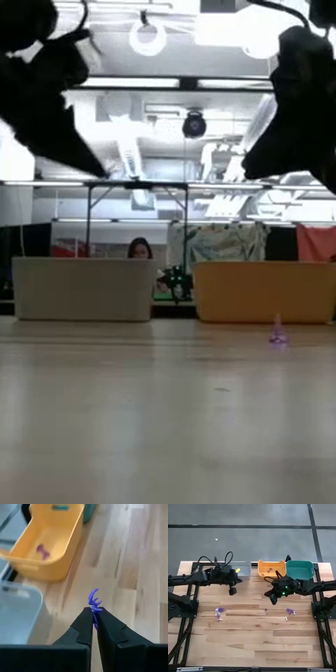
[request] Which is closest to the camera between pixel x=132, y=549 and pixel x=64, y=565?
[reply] pixel x=64, y=565
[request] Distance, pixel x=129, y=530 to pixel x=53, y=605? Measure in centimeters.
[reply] 27.9
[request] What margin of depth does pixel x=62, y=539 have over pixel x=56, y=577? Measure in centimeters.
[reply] 7.9
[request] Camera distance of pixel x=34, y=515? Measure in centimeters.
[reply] 38.5
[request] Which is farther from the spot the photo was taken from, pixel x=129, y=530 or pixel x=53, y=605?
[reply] pixel x=129, y=530
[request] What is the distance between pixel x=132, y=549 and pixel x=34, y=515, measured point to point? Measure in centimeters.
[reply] 26.2
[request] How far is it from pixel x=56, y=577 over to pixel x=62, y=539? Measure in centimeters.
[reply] 13.3
